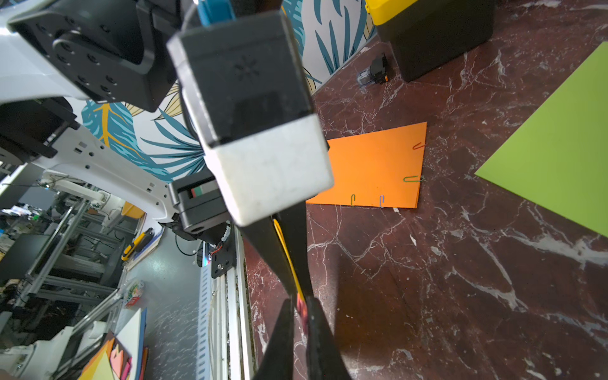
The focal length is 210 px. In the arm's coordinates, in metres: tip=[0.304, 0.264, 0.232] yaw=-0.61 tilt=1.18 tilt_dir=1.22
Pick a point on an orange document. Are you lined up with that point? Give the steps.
Orange document: at (376, 160)
Where the gripper would land if lowered straight down: (400, 342)
Error right in the image ≈ 0.027 m (as if seen from straight overhead; perspective puts the point's pixel left of the landing spot)
Error up in the image ≈ 0.251 m
Image right, in the arm's axes = (cos(yaw), sin(yaw)) = (cos(-0.61), sin(-0.61)) = (0.820, -0.573)
Image up, in the arm's axes = (-sin(yaw), cos(yaw)) = (0.573, 0.820)
Move = error right * image right + error up * image up = 0.027 * (0.820, -0.573) + 0.251 * (0.573, 0.820) = (0.166, 0.190) m
Target = tip + move = (0.304, 0.264) + (0.166, 0.190) = (0.470, 0.454) m
Distance to move = sqrt(0.166^2 + 0.190^2) = 0.252 m
Lined up (within 0.02 m)? 0.252 >= 0.02, so no
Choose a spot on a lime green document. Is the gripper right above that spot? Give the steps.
Lime green document: at (549, 164)
Where the gripper would land if lowered straight down: (400, 342)
Error right in the image ≈ 0.204 m
Error up in the image ≈ 0.153 m
Image right, in the arm's axes = (cos(yaw), sin(yaw)) = (cos(-0.61), sin(-0.61)) = (0.820, -0.573)
Image up, in the arm's axes = (-sin(yaw), cos(yaw)) = (0.573, 0.820)
Move = error right * image right + error up * image up = 0.204 * (0.820, -0.573) + 0.153 * (0.573, 0.820) = (0.255, 0.009) m
Target = tip + move = (0.304, 0.264) + (0.255, 0.009) = (0.559, 0.273) m
Distance to move = sqrt(0.255^2 + 0.009^2) = 0.255 m
Lined up (within 0.02 m)? 0.255 >= 0.02, so no
